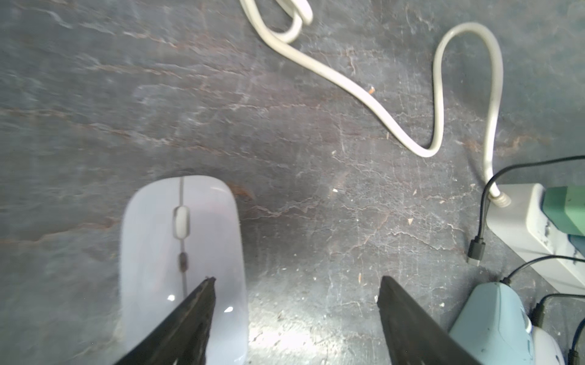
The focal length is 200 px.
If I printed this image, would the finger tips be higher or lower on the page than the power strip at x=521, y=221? Lower
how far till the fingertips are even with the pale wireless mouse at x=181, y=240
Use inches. 0.8 in
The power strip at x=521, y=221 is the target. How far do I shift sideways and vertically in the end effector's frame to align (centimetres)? Right by 20.2 cm, down by 2.8 cm
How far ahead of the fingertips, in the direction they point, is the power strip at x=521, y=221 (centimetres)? 8.3 cm
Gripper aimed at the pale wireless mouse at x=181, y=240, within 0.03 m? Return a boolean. False
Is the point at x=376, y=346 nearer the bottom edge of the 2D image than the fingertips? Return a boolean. True
